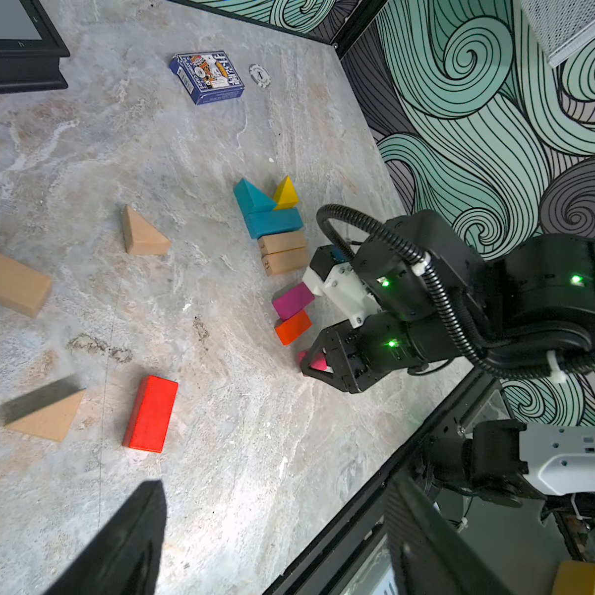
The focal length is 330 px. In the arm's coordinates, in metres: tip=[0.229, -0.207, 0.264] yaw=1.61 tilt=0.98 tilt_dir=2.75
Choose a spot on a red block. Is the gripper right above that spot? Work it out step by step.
Red block: pixel (146, 435)
Spot straight below the gripper: (121, 462)
Gap right in the image ≈ 0.012 m
Gap up in the image ≈ 0.022 m
Image right, in the arm's axes = (cos(yaw), sin(yaw)) = (cos(1.61), sin(1.61)) = (-0.039, 0.999)
Image up, in the arm's axes = (-sin(yaw), cos(yaw)) = (-0.999, -0.039)
Move = gap right × image right + gap up × image up = 0.012 × (-0.039, 0.999) + 0.022 × (-0.999, -0.039) = (-0.022, 0.011) m
New position = tip + move = (0.229, -0.207) + (-0.022, 0.011) = (0.207, -0.196) m
Distance to move = √((-0.022)² + 0.011²) = 0.025 m
Lined up (within 0.02 m)? 0.025 ≥ 0.02, so no
